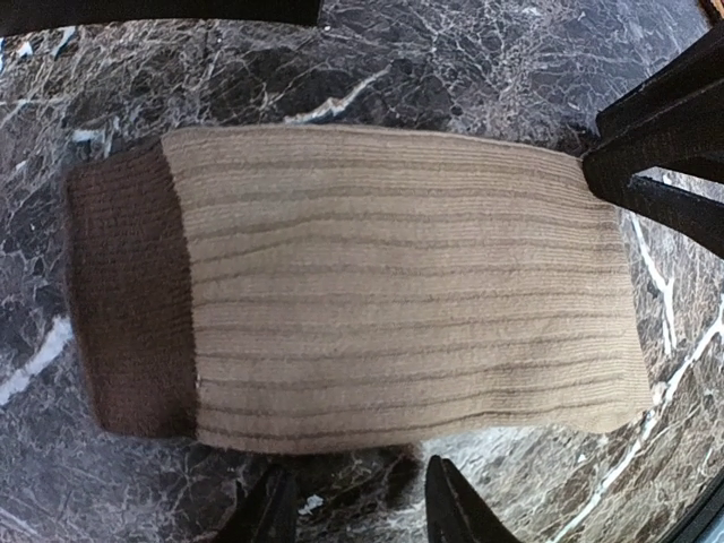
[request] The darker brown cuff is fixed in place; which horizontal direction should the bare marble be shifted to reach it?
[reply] Left
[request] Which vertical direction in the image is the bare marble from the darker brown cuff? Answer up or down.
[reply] Up
